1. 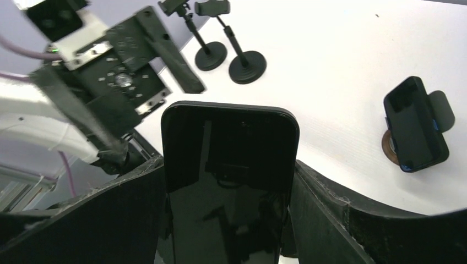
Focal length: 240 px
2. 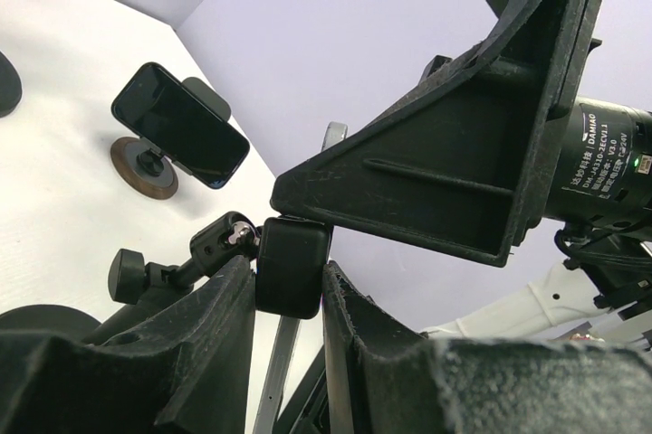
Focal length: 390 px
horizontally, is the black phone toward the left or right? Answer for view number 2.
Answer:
Left.
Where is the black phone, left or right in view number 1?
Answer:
Right.
